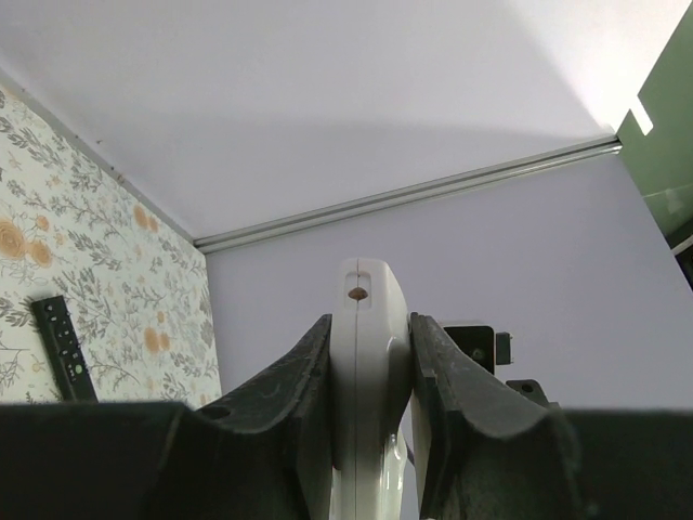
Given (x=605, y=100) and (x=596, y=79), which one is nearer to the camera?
(x=596, y=79)

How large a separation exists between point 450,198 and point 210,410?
0.981 meters

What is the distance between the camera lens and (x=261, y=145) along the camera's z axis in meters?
0.784

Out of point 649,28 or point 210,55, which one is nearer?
point 210,55

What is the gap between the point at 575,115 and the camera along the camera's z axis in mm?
880

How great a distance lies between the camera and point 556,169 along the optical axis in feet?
3.256

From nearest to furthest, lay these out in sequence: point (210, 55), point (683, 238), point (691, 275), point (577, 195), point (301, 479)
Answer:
point (301, 479), point (210, 55), point (577, 195), point (683, 238), point (691, 275)

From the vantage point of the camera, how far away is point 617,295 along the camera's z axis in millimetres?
878

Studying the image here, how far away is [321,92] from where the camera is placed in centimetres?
69.9

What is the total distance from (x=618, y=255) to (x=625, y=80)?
336 mm

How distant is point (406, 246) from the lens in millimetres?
989

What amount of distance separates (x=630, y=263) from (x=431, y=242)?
1.335 ft

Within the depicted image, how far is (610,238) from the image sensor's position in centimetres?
91.9

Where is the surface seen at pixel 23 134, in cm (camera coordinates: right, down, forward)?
(-35.9, -13.9, 54.8)

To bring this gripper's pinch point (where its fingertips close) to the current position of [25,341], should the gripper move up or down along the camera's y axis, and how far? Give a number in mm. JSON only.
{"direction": "down", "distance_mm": 58}

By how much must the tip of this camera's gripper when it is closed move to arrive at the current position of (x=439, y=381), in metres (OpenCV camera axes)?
(0.007, 0.003, -0.061)

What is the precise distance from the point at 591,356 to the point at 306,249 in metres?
0.615

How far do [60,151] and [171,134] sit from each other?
15.6cm

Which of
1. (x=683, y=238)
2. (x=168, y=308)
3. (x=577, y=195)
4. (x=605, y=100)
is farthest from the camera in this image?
(x=683, y=238)

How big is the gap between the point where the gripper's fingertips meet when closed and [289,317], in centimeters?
84.1

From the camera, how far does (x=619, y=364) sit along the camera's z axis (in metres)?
0.834

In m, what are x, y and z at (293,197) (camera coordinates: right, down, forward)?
(-0.104, -0.125, 0.953)

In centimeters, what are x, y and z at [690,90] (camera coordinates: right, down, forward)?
(102.3, -50.6, 129.5)

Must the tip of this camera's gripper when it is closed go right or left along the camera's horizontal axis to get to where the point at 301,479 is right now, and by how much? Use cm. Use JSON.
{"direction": "left", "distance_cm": 1.7}

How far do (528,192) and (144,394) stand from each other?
818mm

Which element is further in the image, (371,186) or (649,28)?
(371,186)

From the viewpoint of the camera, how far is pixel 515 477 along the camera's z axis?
1.69 inches
